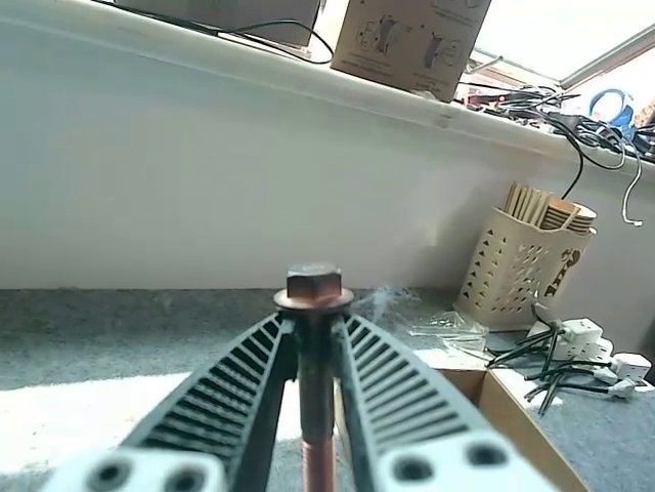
Find the depth of the spot at pixel <382, 232>. (in cm) Answer: 61.6
Give the depth of the spot at pixel <166, 323> relative to the camera. (in cm) Answer: 45.4
Guess how far the spot at pixel <167, 413> is from the lens. (in cm) Answer: 8.8
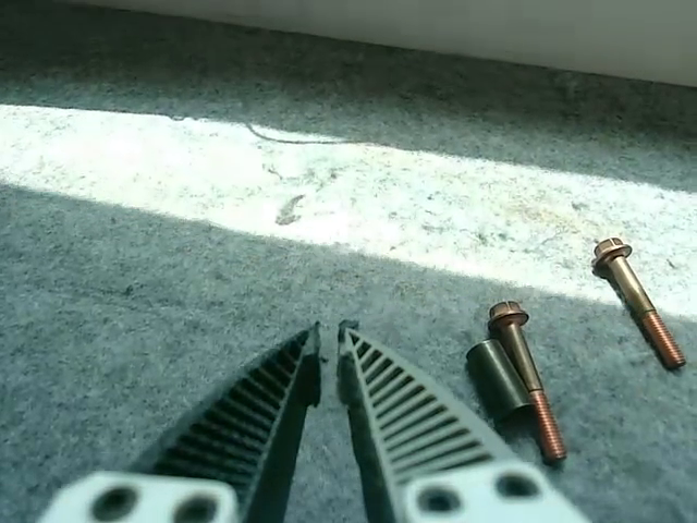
Find the depth of the spot at pixel <284, 114>. (in cm) Answer: 35.8
Give the depth of the spot at pixel <24, 69> relative to the camera. (in cm) Answer: 37.3
Guess how far the spot at pixel <309, 385> is from the lens. (in cm) Answer: 11.2
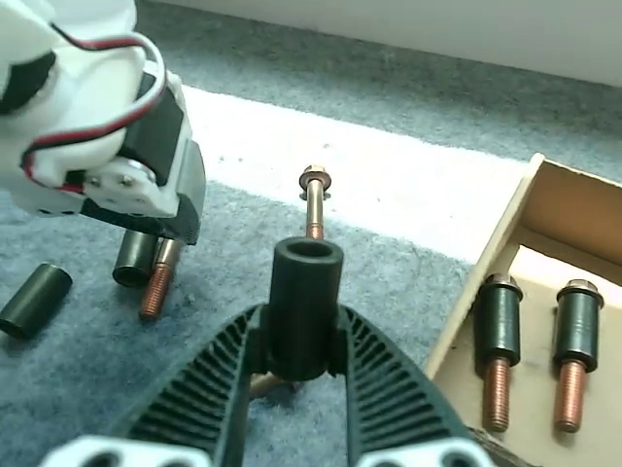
Find the depth of the spot at pixel <397, 361>. (in cm) Answer: 9.8
Give the depth of the spot at pixel <245, 304> relative to the camera. (in cm) Answer: 22.5
Guess how far the spot at pixel <600, 310> is from the lens. (in cm) Answer: 22.6
